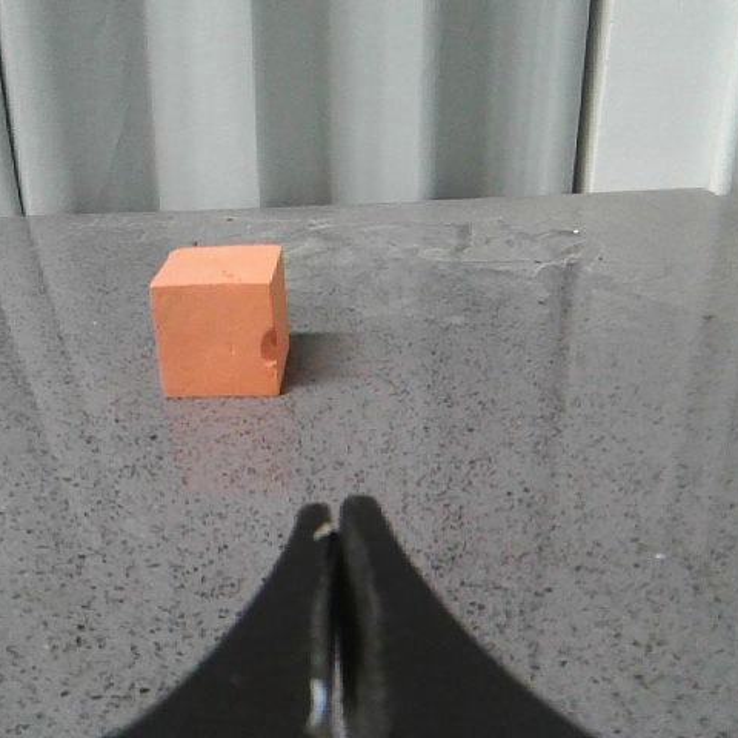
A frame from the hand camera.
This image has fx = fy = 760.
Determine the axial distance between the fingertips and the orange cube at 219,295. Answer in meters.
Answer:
0.252 meters
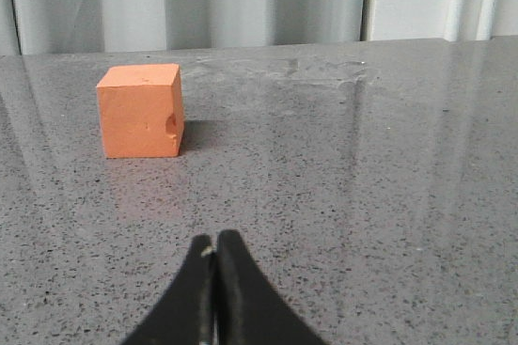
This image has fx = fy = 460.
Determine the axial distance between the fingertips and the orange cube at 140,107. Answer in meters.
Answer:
0.247 meters
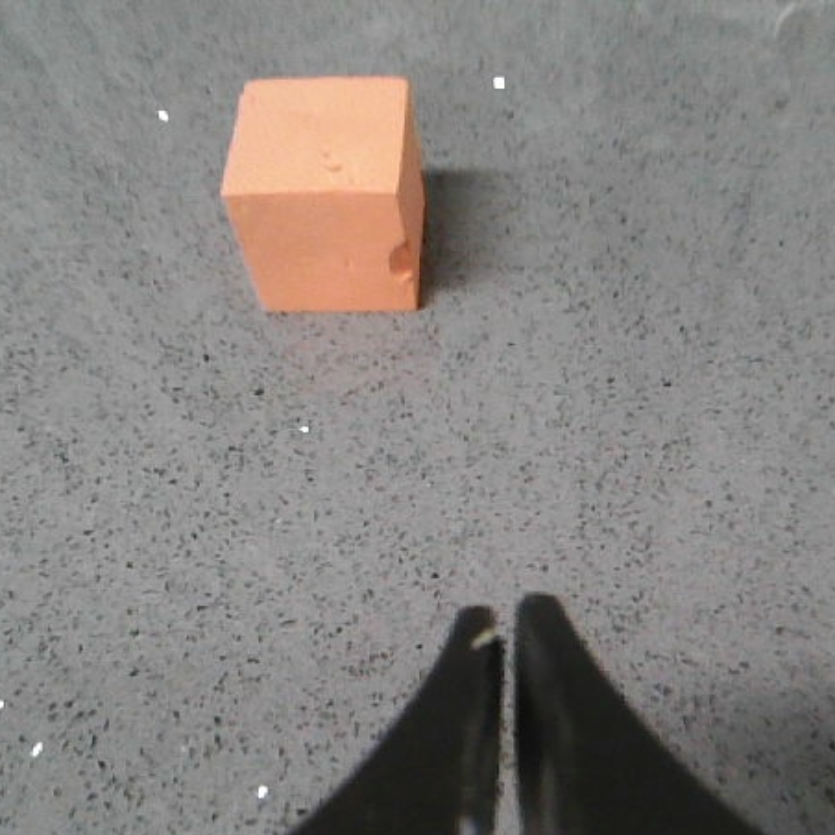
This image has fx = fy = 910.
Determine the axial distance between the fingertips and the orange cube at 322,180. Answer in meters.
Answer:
0.213 meters
